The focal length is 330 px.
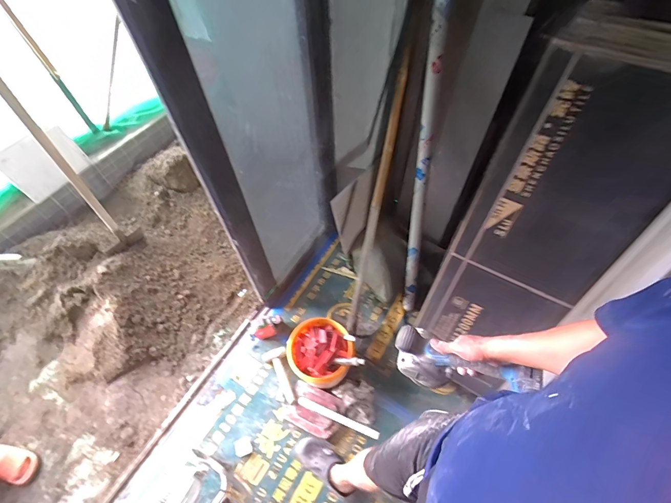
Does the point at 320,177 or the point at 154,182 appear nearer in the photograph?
the point at 320,177

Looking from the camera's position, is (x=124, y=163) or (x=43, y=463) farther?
(x=124, y=163)

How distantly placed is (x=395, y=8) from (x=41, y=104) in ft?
6.502

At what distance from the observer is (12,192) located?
176.8 centimetres

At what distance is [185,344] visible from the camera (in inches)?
64.74

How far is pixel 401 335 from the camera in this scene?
2.522 feet

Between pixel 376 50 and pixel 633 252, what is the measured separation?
3.422ft

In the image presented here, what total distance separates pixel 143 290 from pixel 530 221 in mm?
1693

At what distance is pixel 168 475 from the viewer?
49.54 inches

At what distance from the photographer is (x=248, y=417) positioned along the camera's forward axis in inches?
54.27

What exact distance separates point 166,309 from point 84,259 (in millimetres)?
507

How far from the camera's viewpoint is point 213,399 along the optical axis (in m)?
1.421

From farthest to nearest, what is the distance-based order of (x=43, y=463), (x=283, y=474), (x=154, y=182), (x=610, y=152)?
(x=154, y=182)
(x=43, y=463)
(x=283, y=474)
(x=610, y=152)

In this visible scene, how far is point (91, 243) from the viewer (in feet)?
5.616

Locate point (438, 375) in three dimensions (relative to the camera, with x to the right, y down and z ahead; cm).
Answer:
(23.1, 27.8, 74.9)

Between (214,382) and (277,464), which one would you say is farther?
(214,382)

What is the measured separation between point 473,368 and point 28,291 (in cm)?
207.9

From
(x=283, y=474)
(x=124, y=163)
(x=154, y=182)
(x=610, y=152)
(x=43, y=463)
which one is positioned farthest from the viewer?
(x=124, y=163)

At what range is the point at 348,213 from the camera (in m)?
1.497

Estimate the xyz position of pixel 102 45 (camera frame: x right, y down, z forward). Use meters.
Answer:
(-1.221, -1.076, 1.749)

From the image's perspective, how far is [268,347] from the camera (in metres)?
1.500

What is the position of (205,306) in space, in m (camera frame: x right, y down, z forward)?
(-0.680, 0.286, 1.751)

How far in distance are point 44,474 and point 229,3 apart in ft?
7.436
